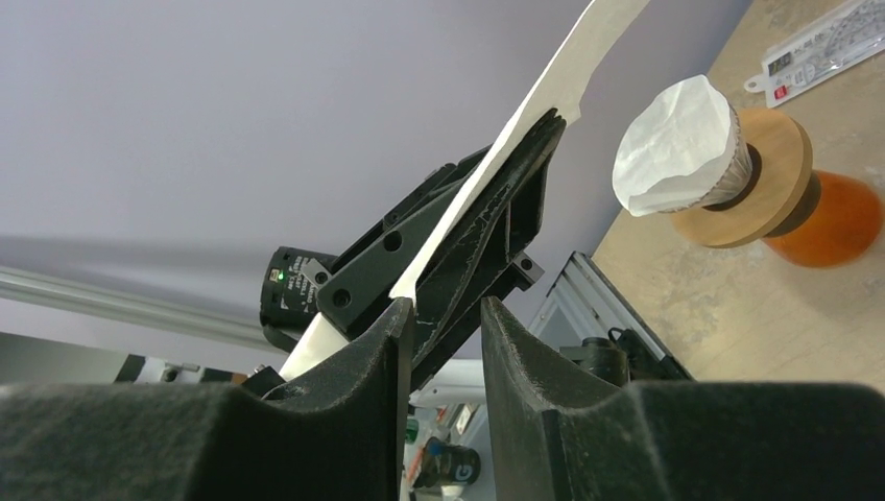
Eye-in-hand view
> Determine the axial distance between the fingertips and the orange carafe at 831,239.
7.0 inches
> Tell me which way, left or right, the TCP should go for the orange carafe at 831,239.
right
